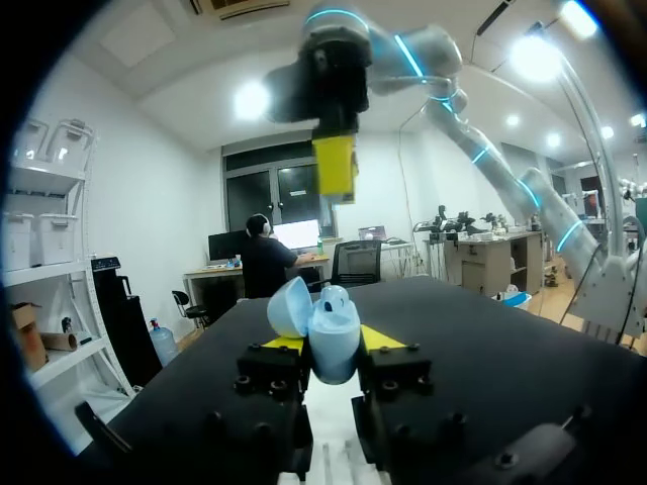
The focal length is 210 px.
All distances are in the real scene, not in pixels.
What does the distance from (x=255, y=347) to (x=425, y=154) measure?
333.4 centimetres

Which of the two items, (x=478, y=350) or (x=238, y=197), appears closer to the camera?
(x=478, y=350)

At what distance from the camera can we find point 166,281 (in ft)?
5.512

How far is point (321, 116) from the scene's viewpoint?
0.132 metres

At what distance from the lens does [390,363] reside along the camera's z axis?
69 millimetres

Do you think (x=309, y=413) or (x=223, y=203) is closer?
(x=309, y=413)

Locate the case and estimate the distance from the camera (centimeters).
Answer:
(331, 342), 8.9 centimeters

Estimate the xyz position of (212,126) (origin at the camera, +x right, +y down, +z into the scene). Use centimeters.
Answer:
(-152.4, -152.6, 206.1)

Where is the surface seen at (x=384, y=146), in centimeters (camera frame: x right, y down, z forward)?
(74.1, -145.9, 276.1)

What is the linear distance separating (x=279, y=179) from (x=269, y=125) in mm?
796

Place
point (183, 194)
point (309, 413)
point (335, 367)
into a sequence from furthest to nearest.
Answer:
point (183, 194)
point (309, 413)
point (335, 367)

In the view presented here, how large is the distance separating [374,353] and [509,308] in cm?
41.1

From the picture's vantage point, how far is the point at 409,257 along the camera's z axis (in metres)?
2.651

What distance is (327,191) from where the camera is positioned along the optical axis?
0.138 metres

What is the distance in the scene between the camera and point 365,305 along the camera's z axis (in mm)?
519

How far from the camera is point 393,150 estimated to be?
276.1 cm

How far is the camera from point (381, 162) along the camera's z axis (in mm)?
2773

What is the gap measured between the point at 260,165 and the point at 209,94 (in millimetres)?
1409
